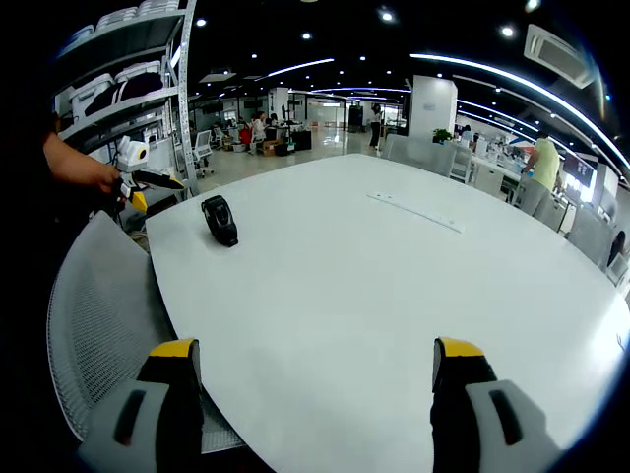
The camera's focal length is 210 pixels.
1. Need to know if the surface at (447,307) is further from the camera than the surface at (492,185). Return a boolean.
False
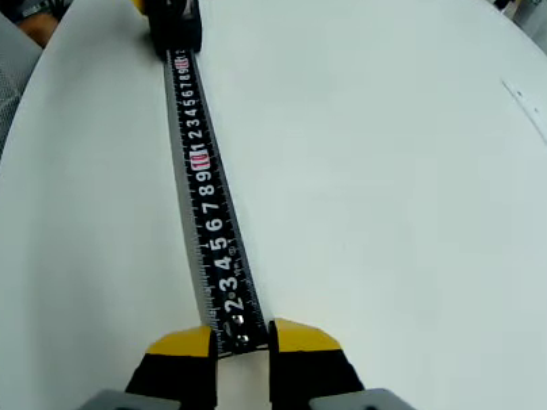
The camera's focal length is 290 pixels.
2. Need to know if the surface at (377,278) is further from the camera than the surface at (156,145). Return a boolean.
False
